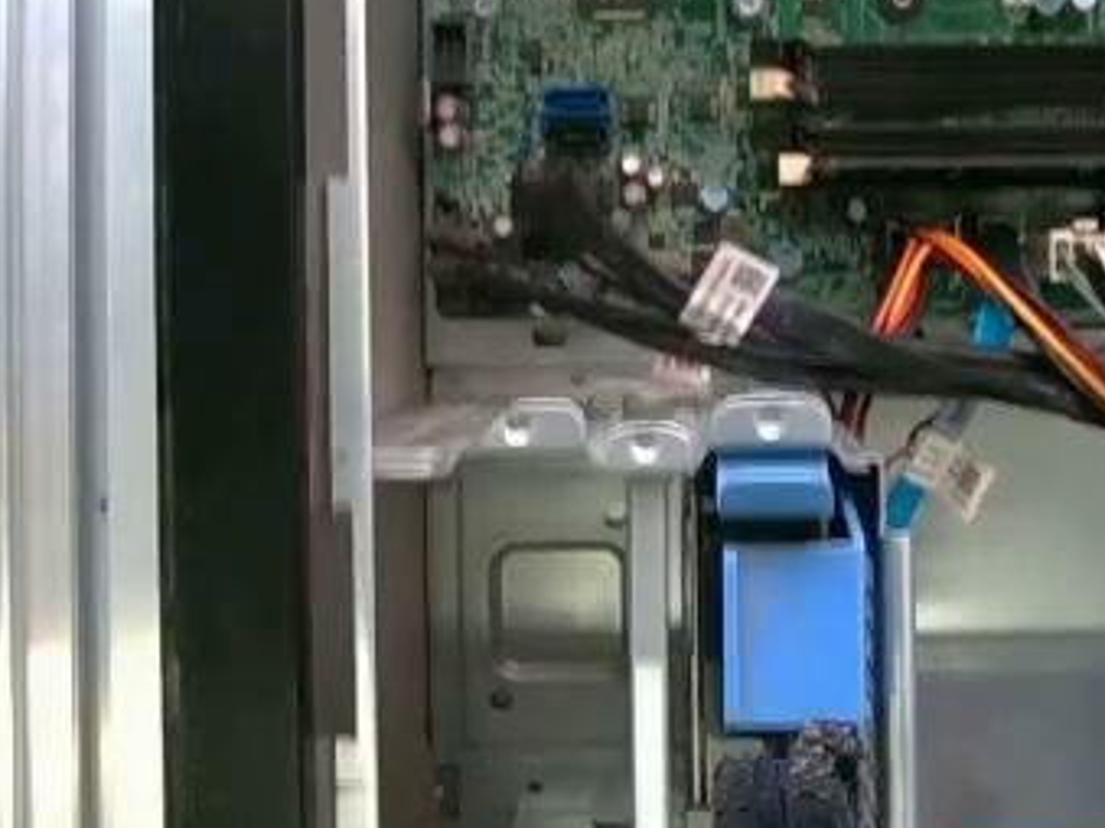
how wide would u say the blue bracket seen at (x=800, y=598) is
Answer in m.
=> I'd put it at 0.022 m.
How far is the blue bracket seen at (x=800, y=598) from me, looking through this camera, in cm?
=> The blue bracket seen at (x=800, y=598) sits about 18.8 cm away.
